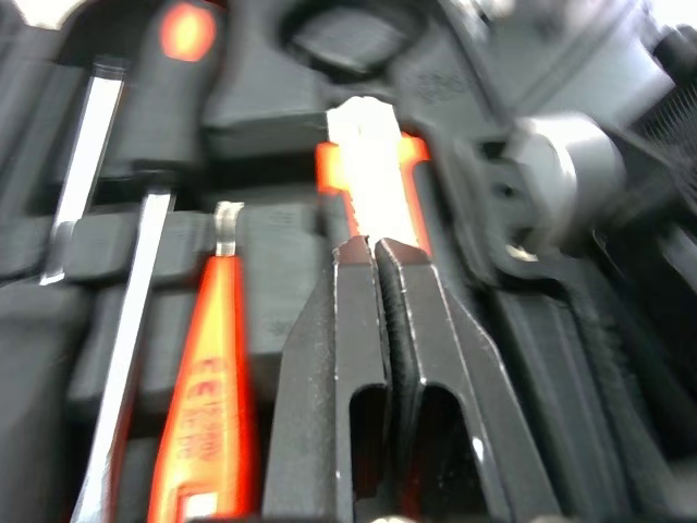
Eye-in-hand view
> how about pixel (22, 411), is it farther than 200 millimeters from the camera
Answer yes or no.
no
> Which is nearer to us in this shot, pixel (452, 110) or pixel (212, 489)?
pixel (212, 489)
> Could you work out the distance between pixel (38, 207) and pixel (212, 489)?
92 millimeters
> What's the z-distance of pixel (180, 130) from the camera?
134 millimeters
